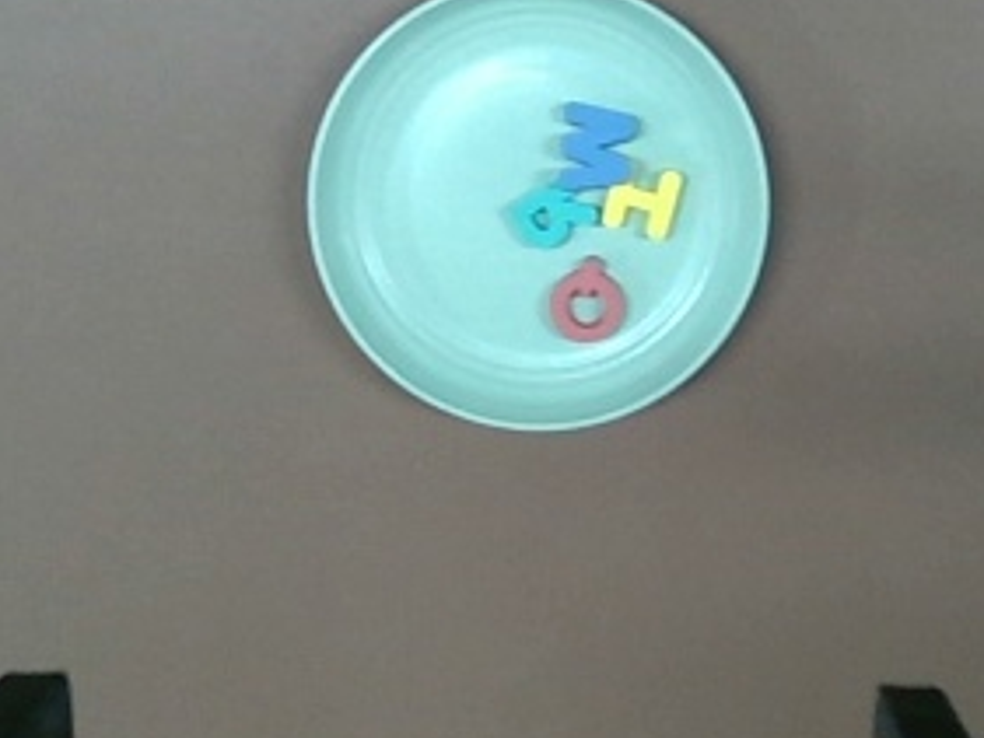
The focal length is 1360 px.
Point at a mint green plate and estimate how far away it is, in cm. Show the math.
Location: (446, 124)
Edge pixels: (309, 202), (768, 202)
Size in the image = 768 - 309 = 459 px
True size ≈ 19.9 cm
Depth = focal length × true size / size in the image = 1360 × 19.9 / 459 = 59.0 cm
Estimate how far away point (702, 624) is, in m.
0.643
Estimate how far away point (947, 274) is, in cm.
61.3
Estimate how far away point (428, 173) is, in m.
0.608
